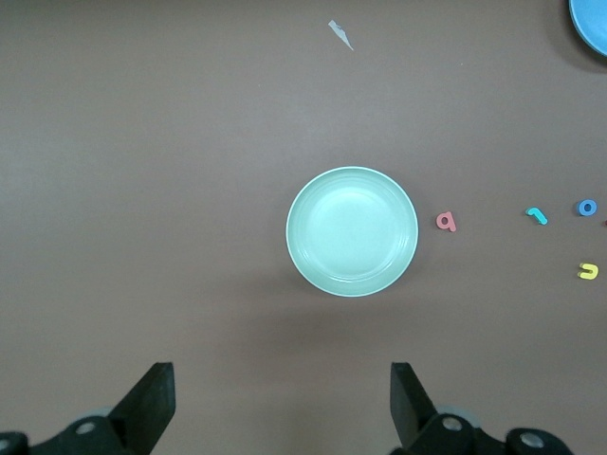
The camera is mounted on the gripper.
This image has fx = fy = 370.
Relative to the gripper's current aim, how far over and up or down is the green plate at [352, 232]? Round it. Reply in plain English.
Correction is 8 cm to the right and 3 cm up.

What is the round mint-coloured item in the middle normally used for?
It is normally used for serving or holding food.

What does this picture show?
It shows a gripper's view of a flat surface with tableware and several small coloured character shapes on it.

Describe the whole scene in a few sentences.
A mint green plate sits on a plain grey-brown surface, with a few small colourful letter or number shapes to its right. Part of a blue round object shows in the top right corner, and a small pale scrap lies near the top. Two dark gripper fingers reach in from the bottom edge.

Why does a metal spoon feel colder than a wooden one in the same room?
Metal conducts heat away from your hand faster than wood does.

